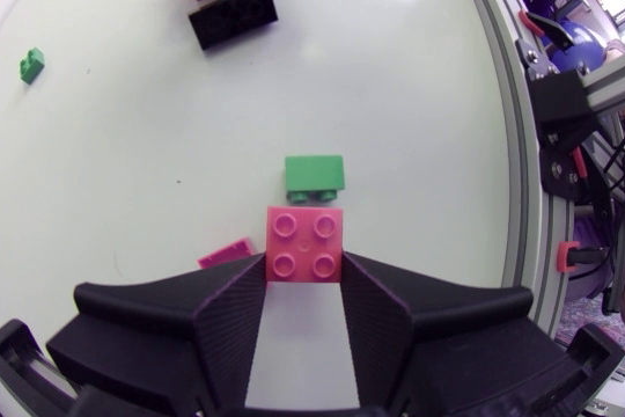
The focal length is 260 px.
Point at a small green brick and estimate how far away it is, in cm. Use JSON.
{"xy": [314, 177], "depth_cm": 13.9}
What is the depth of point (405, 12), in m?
0.200
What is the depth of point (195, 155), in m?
0.165
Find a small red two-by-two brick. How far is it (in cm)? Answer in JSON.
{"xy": [304, 244], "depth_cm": 10.5}
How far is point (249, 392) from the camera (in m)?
0.146
